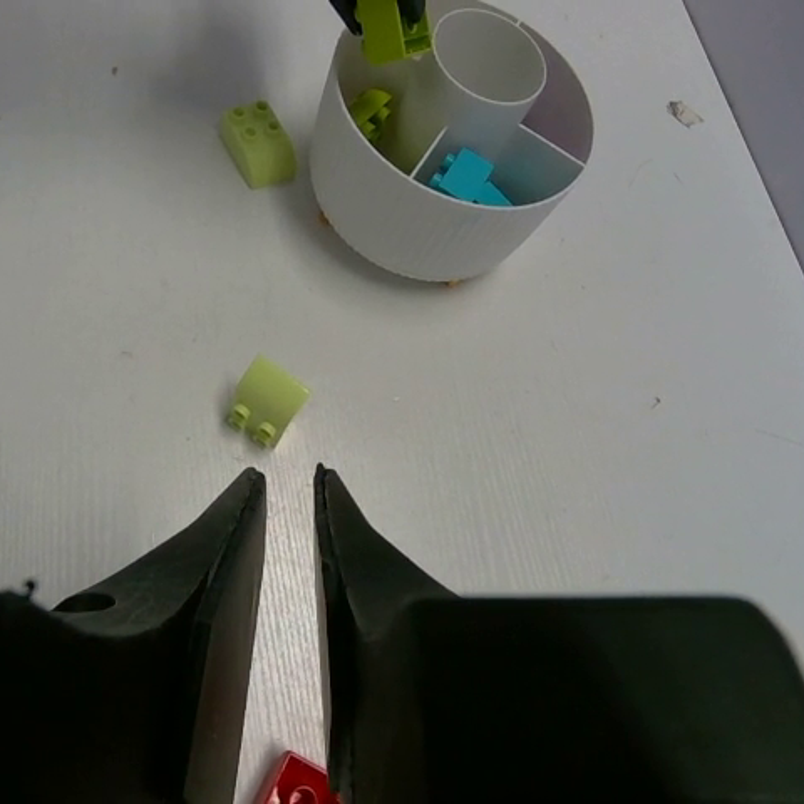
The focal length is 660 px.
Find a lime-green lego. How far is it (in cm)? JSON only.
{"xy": [255, 138], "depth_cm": 39.8}
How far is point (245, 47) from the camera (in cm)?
44.8
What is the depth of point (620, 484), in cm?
39.3
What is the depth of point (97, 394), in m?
0.344
